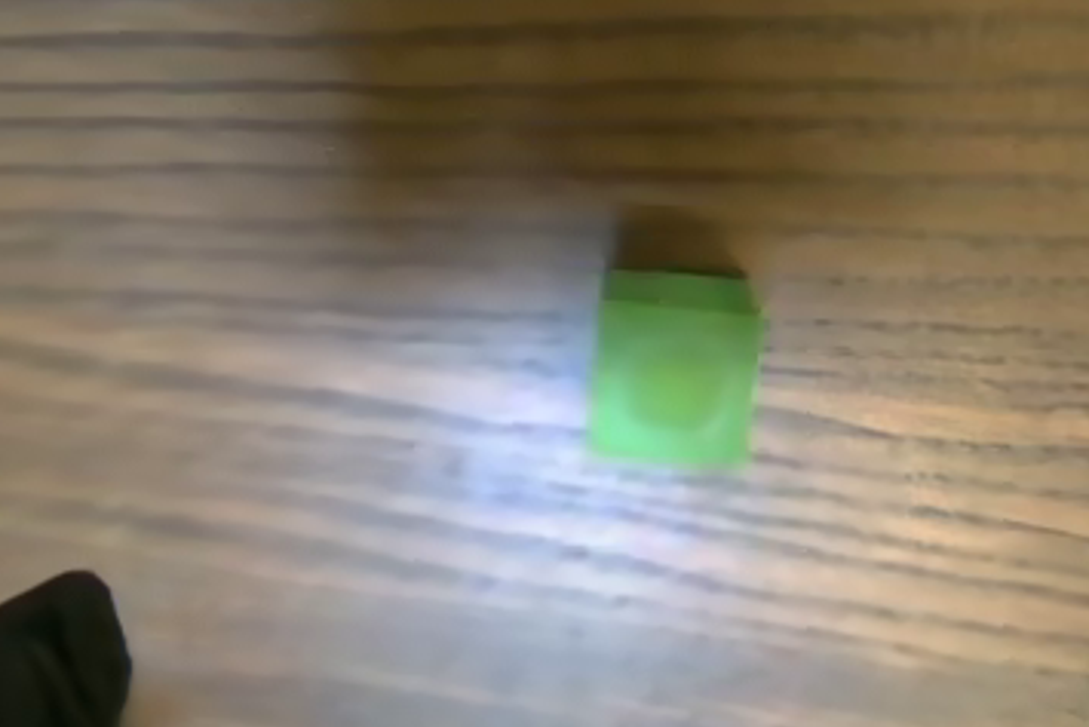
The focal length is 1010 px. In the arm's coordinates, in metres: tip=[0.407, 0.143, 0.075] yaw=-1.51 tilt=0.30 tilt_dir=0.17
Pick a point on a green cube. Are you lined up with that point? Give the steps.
Green cube: pixel (682, 326)
Spot straight below the gripper: (627, 428)
Offset right in the picture ~ 0.008 m
Offset up in the picture ~ 0.018 m
Picture right, in the arm's axes = (cos(yaw), sin(yaw)) = (cos(-1.51), sin(-1.51)) = (0.061, -0.998)
Picture up, in the arm's axes = (-sin(yaw), cos(yaw)) = (0.998, 0.061)
Move = offset right * picture right + offset up * picture up = 0.008 * (0.061, -0.998) + 0.018 * (0.998, 0.061) = (0.018, -0.007) m
Goal = tip + move = (0.407, 0.143) + (0.018, -0.007) = (0.425, 0.136) m
Length of the move = sqrt(0.018**2 + (-0.007)**2) = 0.019 m
Lined up (within 0.02 m)? 0.019 < 0.02, so yes
